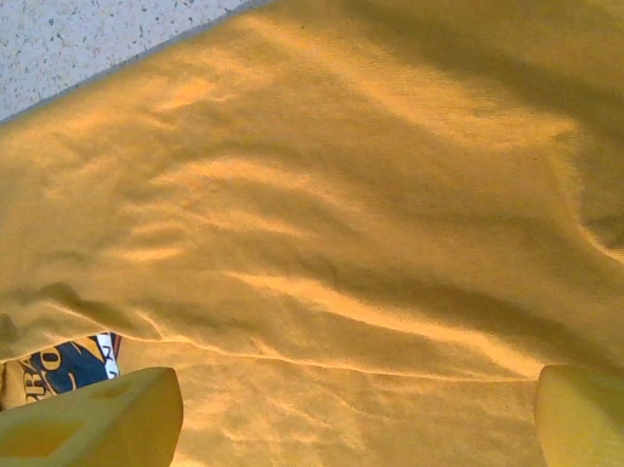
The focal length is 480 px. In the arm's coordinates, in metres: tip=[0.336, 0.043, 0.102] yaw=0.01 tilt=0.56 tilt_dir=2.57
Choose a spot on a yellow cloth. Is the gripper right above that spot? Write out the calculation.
Yellow cloth: at (436, 176)
Spot straight below the gripper: (469, 276)
Error right in the picture ≈ -0.013 m
Error up in the picture ≈ 0.035 m
Picture right, in the arm's axes = (cos(yaw), sin(yaw)) = (cos(0.01), sin(0.01)) = (1.000, 0.010)
Picture up, in the arm's axes = (-sin(yaw), cos(yaw)) = (-0.010, 1.000)
Move = error right × picture right + error up × picture up = -0.013 × (1.000, 0.010) + 0.035 × (-0.010, 1.000) = (-0.013, 0.035) m
New position = tip + move = (0.336, 0.043) + (-0.013, 0.035) = (0.323, 0.078) m
Distance to move = √((-0.013)² + 0.035²) = 0.037 m
Lined up (within 0.02 m)? 0.037 ≥ 0.02, so no
